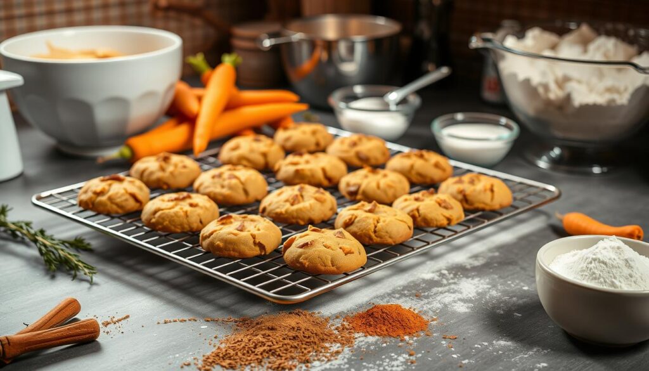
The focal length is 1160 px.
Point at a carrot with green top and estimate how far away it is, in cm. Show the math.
Pixel: (218, 130)
Edge pixels: (108, 157), (306, 104)
Size in pixels = sqrt((306 - 108)^2 + (157 - 104)^2) = 205 px
Actual size: about 20.3 cm
Distance = focal length * actual size / size in pixels = 1160 * 20.3 / 205 = 114.9 cm
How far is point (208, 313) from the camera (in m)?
0.842
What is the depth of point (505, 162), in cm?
111.3
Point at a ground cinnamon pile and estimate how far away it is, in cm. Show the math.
Pixel: (387, 321)
Edge pixels: (345, 319), (428, 321)
Size in pixels = sqrt((428 - 345)^2 + (321 - 319)^2) = 83 px
Actual size: about 6.0 cm
Distance = focal length * actual size / size in pixels = 1160 * 6.0 / 83 = 83.9 cm
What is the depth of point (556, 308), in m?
0.802
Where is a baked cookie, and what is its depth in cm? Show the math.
Pixel: (324, 252)
Edge pixels: (282, 249), (367, 255)
Size in pixels = sqrt((367 - 282)^2 + (255 - 249)^2) = 85 px
Actual size: about 6.3 cm
Distance = focal length * actual size / size in pixels = 1160 * 6.3 / 85 = 86.0 cm
